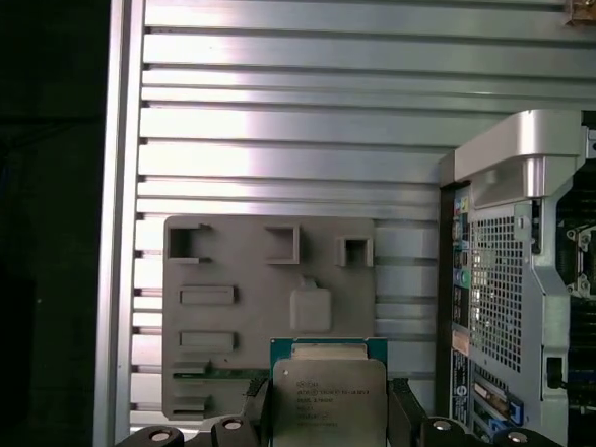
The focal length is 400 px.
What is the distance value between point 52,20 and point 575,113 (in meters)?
1.543

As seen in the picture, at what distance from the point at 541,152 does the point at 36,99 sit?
1.484 metres

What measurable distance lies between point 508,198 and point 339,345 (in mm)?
207

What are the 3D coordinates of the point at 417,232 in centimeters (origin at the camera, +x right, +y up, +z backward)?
(12.6, -0.9, -42.1)

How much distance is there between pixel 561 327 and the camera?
24.6 centimetres

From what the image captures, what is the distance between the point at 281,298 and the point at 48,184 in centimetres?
118.3

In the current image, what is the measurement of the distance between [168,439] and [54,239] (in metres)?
1.381

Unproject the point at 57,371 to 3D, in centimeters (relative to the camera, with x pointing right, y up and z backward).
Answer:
(-75.0, -46.1, -123.8)

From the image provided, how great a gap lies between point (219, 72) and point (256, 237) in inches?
7.08

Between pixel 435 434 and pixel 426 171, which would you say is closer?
pixel 435 434

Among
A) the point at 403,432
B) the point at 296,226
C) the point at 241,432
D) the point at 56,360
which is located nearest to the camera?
the point at 241,432

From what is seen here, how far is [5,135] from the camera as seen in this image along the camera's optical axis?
4.060 ft

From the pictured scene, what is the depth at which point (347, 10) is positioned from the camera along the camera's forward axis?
1.427 ft

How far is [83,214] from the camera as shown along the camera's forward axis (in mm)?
1272

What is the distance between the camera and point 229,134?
42.9 cm

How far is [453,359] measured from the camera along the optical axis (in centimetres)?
39.5

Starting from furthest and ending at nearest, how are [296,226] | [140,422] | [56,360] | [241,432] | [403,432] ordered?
[56,360], [140,422], [296,226], [403,432], [241,432]

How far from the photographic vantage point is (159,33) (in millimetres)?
438

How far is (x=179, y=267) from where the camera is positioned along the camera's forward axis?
415mm

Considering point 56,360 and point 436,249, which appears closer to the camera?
point 436,249

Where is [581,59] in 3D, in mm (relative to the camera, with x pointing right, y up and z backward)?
(304, 176, -429)

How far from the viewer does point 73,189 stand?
1.279 meters

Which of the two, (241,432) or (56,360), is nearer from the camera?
(241,432)
